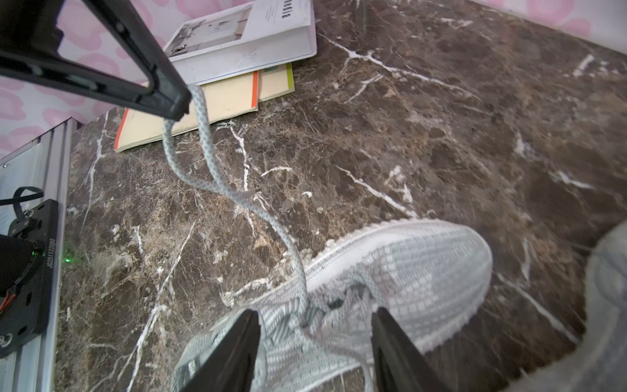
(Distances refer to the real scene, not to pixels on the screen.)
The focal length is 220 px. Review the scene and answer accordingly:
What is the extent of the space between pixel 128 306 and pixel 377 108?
0.373 metres

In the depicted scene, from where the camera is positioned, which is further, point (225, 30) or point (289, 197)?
point (225, 30)

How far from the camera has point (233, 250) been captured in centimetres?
24.8

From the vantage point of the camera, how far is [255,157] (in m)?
0.301

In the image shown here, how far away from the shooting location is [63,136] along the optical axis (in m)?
0.440

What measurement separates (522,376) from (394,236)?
0.122 meters

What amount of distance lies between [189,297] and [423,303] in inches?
8.93

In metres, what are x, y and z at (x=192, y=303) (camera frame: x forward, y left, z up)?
(0.231, 0.126, -0.105)

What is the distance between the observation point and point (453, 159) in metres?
0.237

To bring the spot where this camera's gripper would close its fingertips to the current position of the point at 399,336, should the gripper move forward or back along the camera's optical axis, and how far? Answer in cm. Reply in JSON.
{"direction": "back", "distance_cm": 1.8}

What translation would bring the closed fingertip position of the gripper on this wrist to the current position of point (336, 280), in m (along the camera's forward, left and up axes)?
(0.081, -0.019, -0.012)

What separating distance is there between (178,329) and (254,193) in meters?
0.153

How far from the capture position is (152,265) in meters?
0.262

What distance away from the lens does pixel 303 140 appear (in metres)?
0.296

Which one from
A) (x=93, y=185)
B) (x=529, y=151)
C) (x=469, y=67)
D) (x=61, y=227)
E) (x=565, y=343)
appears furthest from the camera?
(x=93, y=185)

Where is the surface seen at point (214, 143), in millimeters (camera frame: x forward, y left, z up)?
(333, 147, 75)

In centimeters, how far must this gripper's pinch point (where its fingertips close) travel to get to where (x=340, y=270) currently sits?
8.7

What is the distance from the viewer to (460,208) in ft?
0.702

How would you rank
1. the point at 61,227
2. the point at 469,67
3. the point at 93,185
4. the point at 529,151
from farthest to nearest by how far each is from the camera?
the point at 93,185 → the point at 61,227 → the point at 469,67 → the point at 529,151

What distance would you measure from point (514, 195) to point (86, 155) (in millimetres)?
631

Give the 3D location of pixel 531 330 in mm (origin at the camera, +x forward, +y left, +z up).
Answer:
(165, -166, -94)

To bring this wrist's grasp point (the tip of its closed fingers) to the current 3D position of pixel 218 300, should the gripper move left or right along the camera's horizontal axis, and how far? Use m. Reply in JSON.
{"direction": "left", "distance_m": 0.096}

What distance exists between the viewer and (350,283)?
17.4 centimetres

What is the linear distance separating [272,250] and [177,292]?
0.113 metres

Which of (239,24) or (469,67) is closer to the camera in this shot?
(469,67)

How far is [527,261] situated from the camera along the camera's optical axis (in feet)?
0.603

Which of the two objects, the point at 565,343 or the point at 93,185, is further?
the point at 93,185
